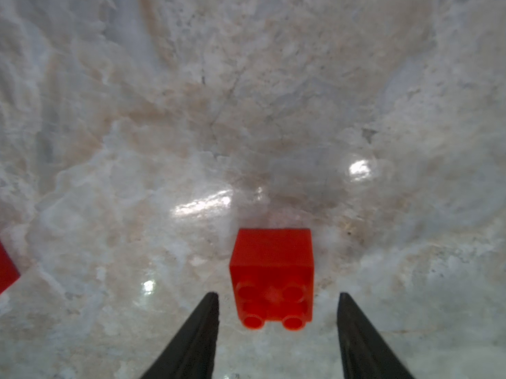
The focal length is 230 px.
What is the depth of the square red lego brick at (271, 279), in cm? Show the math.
Actual span: about 3.1 cm
Edge pixels: (231, 279), (313, 279)
Apparent span = 313 - 231 = 82 px
Distance from the camera = focal length * actual span / apparent span = 230 * 3.1 / 82 = 8.7 cm
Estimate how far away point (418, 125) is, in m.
0.078
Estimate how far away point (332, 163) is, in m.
0.086
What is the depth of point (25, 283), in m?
0.127
